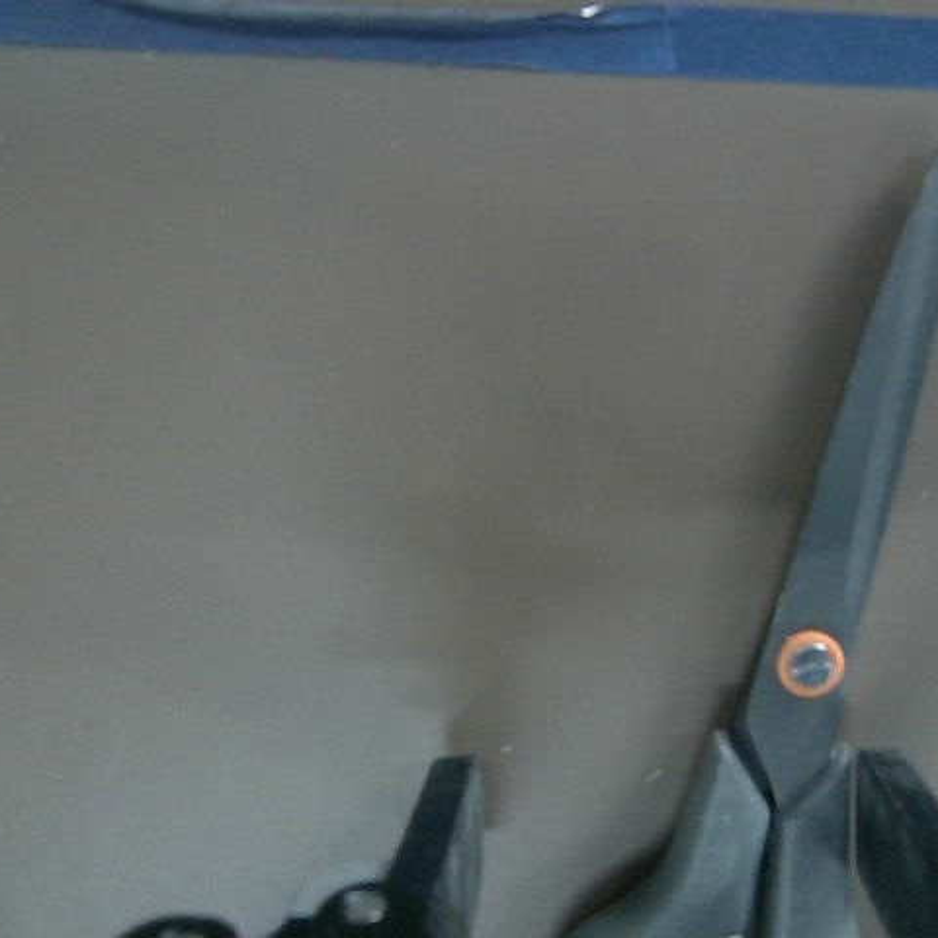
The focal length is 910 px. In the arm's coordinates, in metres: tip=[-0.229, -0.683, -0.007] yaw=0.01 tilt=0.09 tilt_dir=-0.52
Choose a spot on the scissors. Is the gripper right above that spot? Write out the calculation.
Scissors: pixel (829, 647)
Spot straight below the gripper: (665, 799)
Offset right in the image ≈ 0.025 m
Offset up in the image ≈ 0.031 m
Image right, in the arm's axes = (cos(yaw), sin(yaw)) = (cos(0.01), sin(0.01)) = (1.000, 0.010)
Image up, in the arm's axes = (-sin(yaw), cos(yaw)) = (-0.010, 1.000)
Move = offset right · image right + offset up · image up = 0.025 · (1.000, 0.010) + 0.031 · (-0.010, 1.000) = (0.025, 0.031) m
Target = tip + move = (-0.229, -0.683) + (0.025, 0.031) = (-0.204, -0.652) m
Distance to move = √(0.025² + 0.031²) = 0.040 m
Lined up (within 0.02 m)? 0.040 ≥ 0.02, so no
